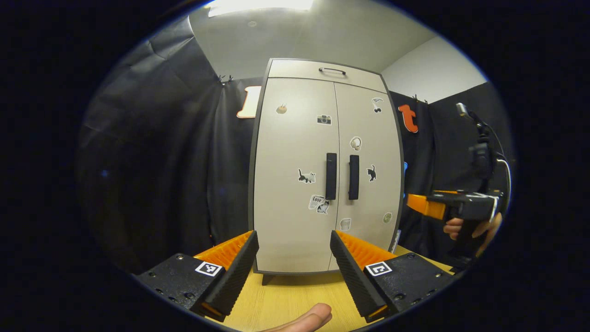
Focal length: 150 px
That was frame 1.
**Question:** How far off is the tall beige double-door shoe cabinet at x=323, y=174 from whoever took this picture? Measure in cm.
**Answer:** 41.1

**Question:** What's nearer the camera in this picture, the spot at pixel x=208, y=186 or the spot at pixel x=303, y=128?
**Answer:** spot at pixel x=303, y=128

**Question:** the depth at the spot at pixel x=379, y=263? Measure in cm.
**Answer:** 6.5

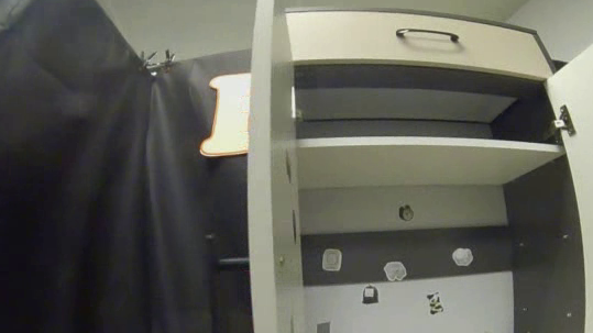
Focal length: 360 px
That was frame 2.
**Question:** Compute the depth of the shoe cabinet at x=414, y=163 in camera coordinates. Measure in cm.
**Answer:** 14.9

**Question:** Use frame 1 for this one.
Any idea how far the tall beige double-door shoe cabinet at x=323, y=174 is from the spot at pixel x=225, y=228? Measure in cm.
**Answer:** 76.5

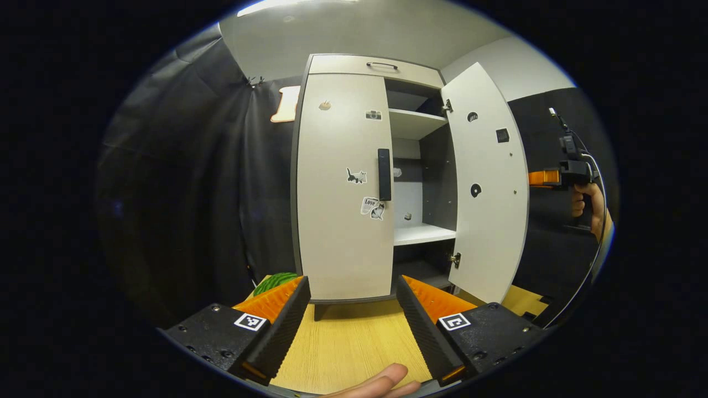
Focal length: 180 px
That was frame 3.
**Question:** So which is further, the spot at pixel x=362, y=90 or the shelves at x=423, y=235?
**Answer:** shelves at x=423, y=235

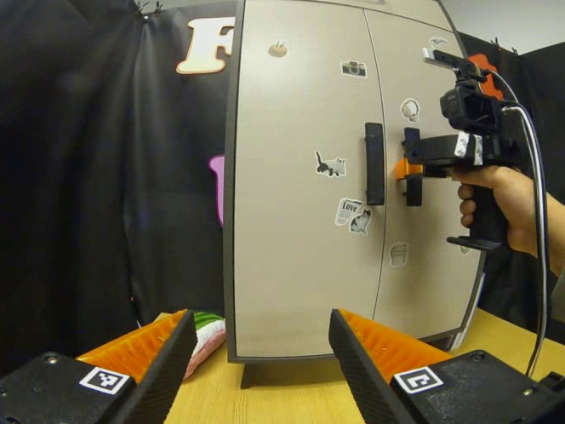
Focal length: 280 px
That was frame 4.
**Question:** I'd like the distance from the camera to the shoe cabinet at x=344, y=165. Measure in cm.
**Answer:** 41.4

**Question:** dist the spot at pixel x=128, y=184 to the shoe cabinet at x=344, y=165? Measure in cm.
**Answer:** 70.2

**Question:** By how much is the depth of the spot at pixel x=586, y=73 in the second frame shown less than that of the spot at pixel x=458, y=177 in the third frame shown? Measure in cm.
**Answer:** 38.2

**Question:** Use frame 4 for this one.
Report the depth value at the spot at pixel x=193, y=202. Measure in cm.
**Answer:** 80.9

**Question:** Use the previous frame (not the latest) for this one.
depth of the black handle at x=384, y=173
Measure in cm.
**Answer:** 40.8

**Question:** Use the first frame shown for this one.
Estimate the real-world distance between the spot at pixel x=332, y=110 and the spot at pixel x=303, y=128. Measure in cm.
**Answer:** 12.2

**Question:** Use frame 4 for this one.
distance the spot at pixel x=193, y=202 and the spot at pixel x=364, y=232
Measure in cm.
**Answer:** 56.3

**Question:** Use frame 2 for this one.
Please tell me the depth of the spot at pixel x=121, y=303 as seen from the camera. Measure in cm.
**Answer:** 18.2

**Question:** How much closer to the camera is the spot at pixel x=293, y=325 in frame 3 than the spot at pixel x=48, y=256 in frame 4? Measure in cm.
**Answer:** 37.5

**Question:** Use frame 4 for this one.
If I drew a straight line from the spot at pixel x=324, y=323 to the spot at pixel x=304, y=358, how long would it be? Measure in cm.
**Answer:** 10.0

